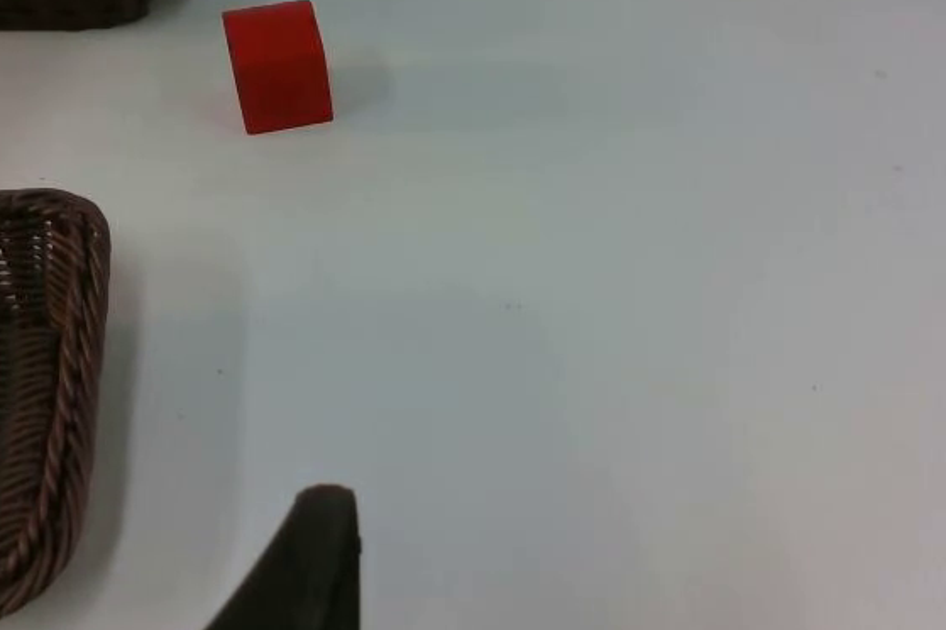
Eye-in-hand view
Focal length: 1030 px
<question>Looking at the red cube, how wide is it? Tell me briefly.</question>
<answer>roughly 47 millimetres</answer>
